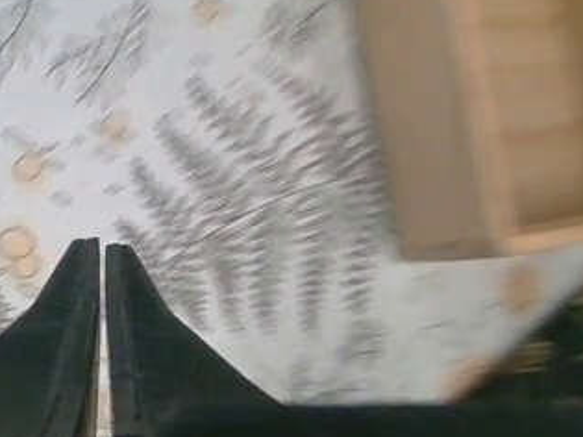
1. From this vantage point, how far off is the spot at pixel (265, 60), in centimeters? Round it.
29cm
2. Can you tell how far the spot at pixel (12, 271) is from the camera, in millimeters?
232mm
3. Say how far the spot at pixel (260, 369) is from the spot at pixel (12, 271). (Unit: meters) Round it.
0.09m
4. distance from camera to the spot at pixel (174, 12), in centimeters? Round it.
27cm
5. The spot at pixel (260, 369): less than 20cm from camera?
no
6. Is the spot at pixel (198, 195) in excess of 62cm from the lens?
no
